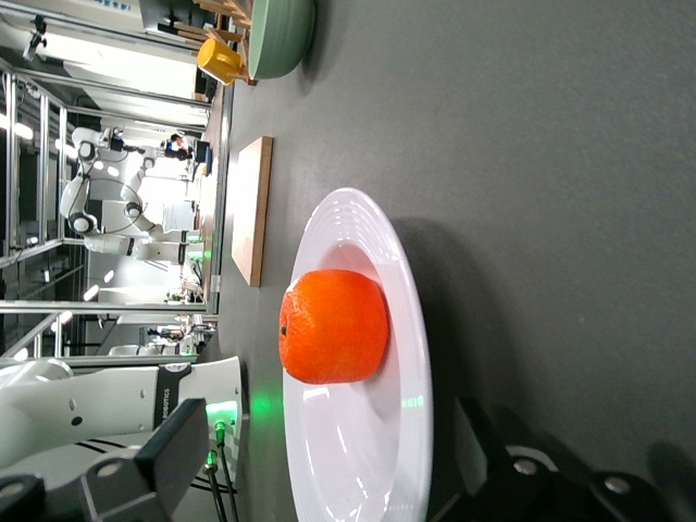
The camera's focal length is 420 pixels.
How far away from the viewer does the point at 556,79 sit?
~5.8 in
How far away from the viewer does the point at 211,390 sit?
~28.5 in
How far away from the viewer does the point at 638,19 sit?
~4.7 in
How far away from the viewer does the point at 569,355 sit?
~5.3 in
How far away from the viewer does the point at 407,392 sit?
~6.4 in
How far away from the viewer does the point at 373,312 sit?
~9.0 in
